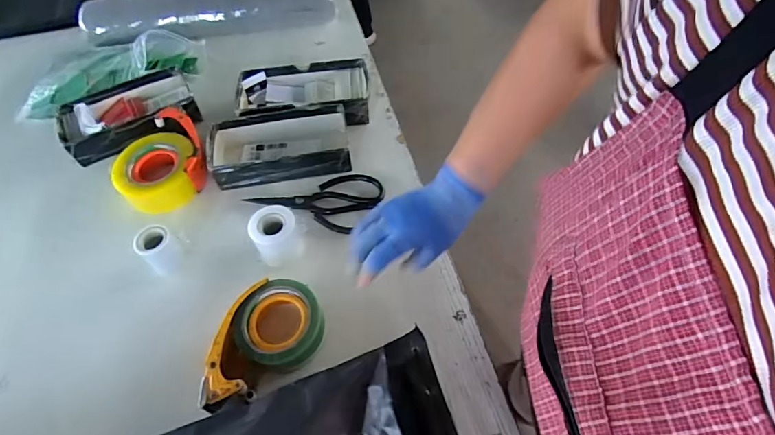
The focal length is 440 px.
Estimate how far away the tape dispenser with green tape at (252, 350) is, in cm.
52.6
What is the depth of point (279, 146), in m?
0.688
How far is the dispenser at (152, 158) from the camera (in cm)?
70.1
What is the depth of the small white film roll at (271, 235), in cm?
61.1
